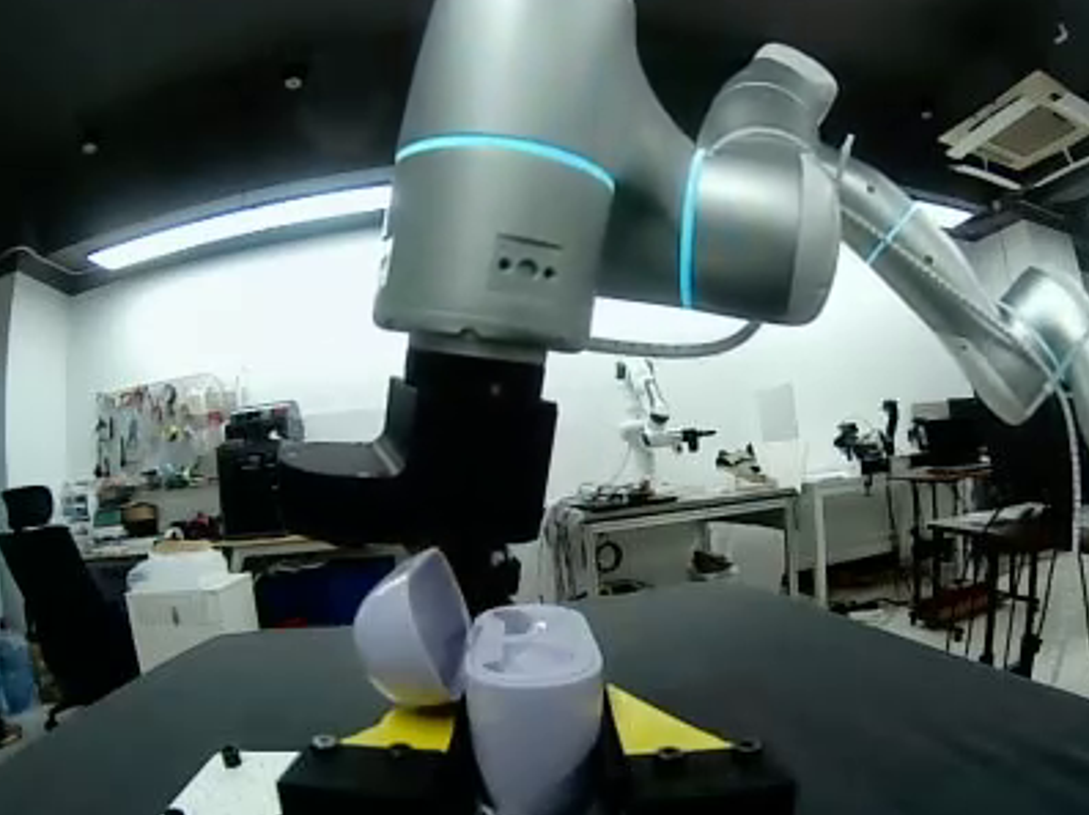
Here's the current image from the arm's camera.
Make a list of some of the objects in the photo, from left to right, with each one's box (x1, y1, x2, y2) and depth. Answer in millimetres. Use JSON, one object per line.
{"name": "white storage box", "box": [126, 574, 258, 672], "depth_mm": 1826}
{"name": "white workbench", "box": [573, 488, 798, 595], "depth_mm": 2512}
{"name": "computer monitor", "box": [913, 398, 988, 466], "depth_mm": 2378}

